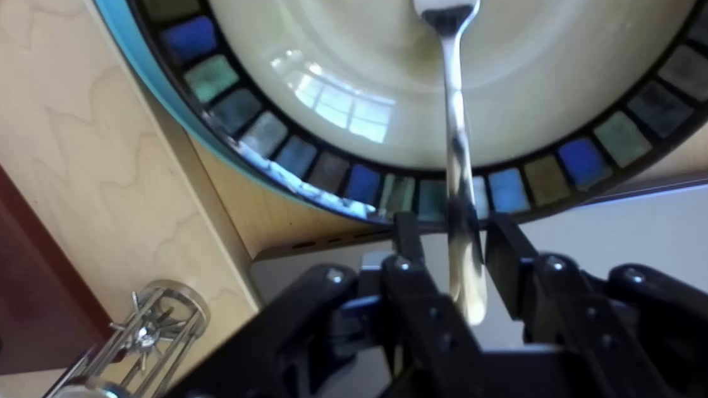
What's the distance between the spot at (66,194) and the silver fork seen at (454,101) (mm)? Roughly is fine. 223 mm.
